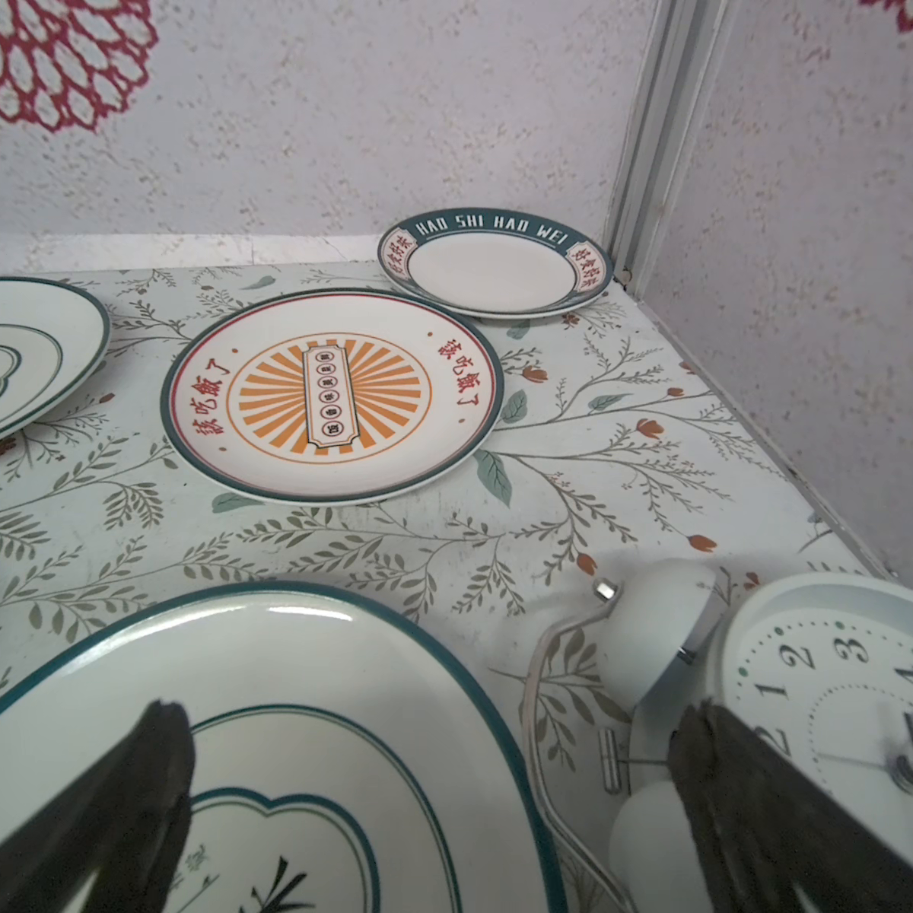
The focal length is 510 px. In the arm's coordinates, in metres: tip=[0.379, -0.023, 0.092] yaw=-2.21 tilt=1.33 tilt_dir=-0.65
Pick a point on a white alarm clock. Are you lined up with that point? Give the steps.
White alarm clock: at (905, 751)
Spot straight below the gripper: (435, 854)
Gap right in the picture ≈ 0.120 m
Gap up in the picture ≈ 0.011 m
Picture right, in the arm's axes = (cos(yaw), sin(yaw)) = (cos(-2.21), sin(-2.21)) = (-0.597, -0.803)
Picture up, in the arm's axes = (-sin(yaw), cos(yaw)) = (0.803, -0.597)
Move = gap right × picture right + gap up × picture up = 0.120 × (-0.597, -0.803) + 0.011 × (0.803, -0.597) = (-0.063, -0.103) m
Goal = tip + move = (0.379, -0.023) + (-0.063, -0.103) = (0.316, -0.126) m
Distance to move = √((-0.063)² + (-0.103)²) = 0.121 m
Lined up (within 0.02 m)? 0.121 ≥ 0.02, so no
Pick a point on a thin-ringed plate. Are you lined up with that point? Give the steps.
Thin-ringed plate: at (274, 671)
Spot straight below the gripper: (435, 854)
Gap right in the picture ≈ -0.058 m
Gap up in the picture ≈ 0.051 m
Picture right, in the arm's axes = (cos(yaw), sin(yaw)) = (cos(-2.21), sin(-2.21)) = (-0.597, -0.803)
Picture up, in the arm's axes = (-sin(yaw), cos(yaw)) = (0.803, -0.597)
Move = gap right × picture right + gap up × picture up = -0.058 × (-0.597, -0.803) + 0.051 × (0.803, -0.597) = (0.076, 0.016) m
Goal = tip + move = (0.379, -0.023) + (0.076, 0.016) = (0.455, -0.007) m
Distance to move = √(0.076² + 0.016²) = 0.078 m
Lined up (within 0.02 m)? 0.078 ≥ 0.02, so no
